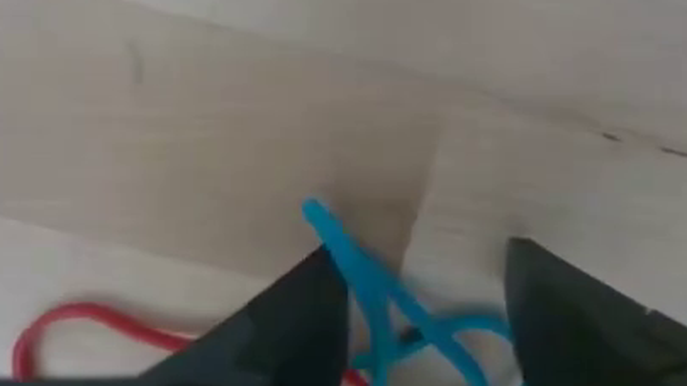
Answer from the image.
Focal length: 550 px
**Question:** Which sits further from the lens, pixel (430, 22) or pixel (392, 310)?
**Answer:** Pixel (392, 310).

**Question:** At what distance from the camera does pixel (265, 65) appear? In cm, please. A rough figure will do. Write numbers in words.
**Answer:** Ten centimetres.

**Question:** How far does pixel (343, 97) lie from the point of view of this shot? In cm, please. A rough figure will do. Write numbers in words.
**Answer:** Ten centimetres.

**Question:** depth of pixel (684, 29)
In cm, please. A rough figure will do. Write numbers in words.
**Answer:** Nine centimetres.

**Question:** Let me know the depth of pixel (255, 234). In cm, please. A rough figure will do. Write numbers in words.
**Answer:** Eleven centimetres.

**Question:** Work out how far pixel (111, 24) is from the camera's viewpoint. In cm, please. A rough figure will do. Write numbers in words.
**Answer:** Ten centimetres.

